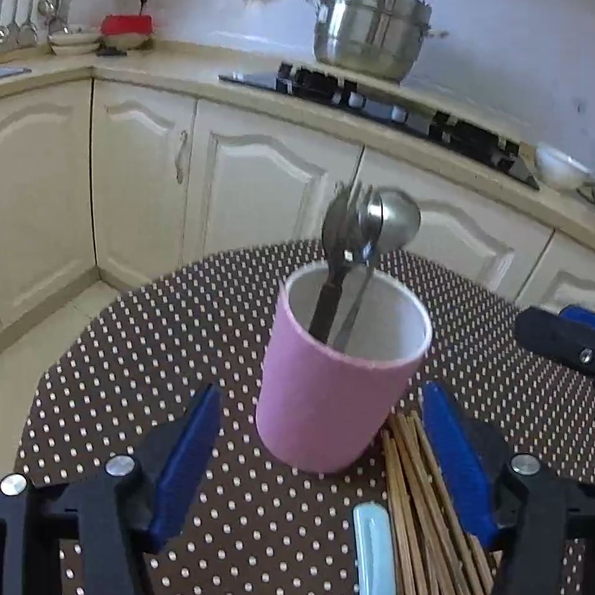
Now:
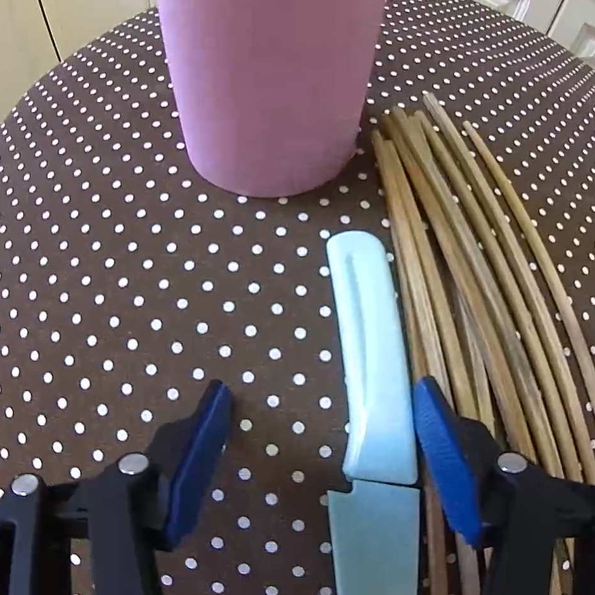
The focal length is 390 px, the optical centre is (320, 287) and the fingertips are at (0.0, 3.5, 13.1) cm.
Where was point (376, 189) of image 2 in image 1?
[381, 471]
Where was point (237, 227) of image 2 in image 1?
[292, 490]
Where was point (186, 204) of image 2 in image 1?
[257, 467]
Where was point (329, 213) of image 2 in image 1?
[350, 488]
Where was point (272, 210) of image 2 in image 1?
[314, 482]
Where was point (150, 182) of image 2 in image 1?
[230, 444]
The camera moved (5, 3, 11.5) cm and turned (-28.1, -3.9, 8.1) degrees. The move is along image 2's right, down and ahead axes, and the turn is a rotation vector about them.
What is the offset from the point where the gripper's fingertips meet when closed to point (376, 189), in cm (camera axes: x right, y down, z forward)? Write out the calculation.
Match in image 1: (381, 471)
Lens distortion: too large to triangulate
Depth by eye: about 15.2 cm
Right of the camera: about 2.3 cm
Down from the camera: about -4.0 cm
From the fingertips = (right, down, depth) - fingertips = (2.3, -4.0, 15.2) - (0.0, 3.5, 13.1) = (2.3, -7.5, 2.1) cm
Between the fingers? no
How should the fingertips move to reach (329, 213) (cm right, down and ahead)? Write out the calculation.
Match in image 1: (350, 488)
Lens distortion: too large to triangulate
Depth by eye: about 14.4 cm
Right of the camera = (x - centre x) * depth / focal length = (329 - 320) * 14.4 / 390 = 0.3 cm
Down from the camera = (y - centre y) * depth / focal length = (213 - 287) * 14.4 / 390 = -2.7 cm
From the fingertips = (right, down, depth) - fingertips = (0.3, -2.7, 14.4) - (0.0, 3.5, 13.1) = (0.3, -6.2, 1.3) cm
Between the fingers? no
